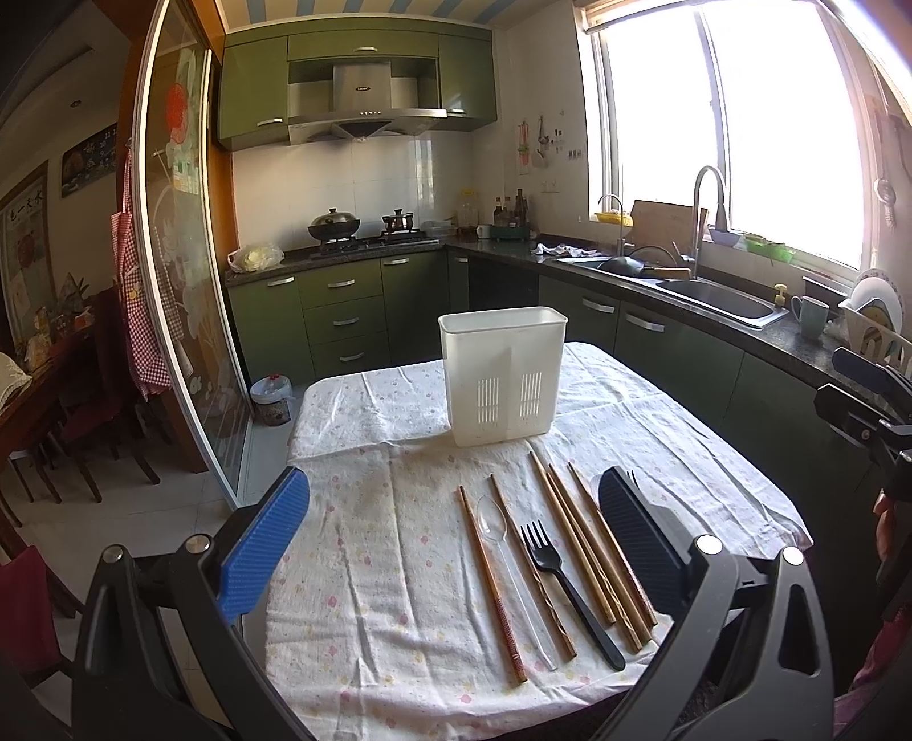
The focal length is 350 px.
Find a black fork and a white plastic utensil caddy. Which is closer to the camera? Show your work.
Black fork: at (546, 557), depth ~ 28.5 cm
White plastic utensil caddy: at (501, 356), depth ~ 39.1 cm
Compare the depths: 28.5 < 39.1
Closer: black fork
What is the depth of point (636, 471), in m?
0.378
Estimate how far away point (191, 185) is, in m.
1.085
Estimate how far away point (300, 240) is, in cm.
211.2
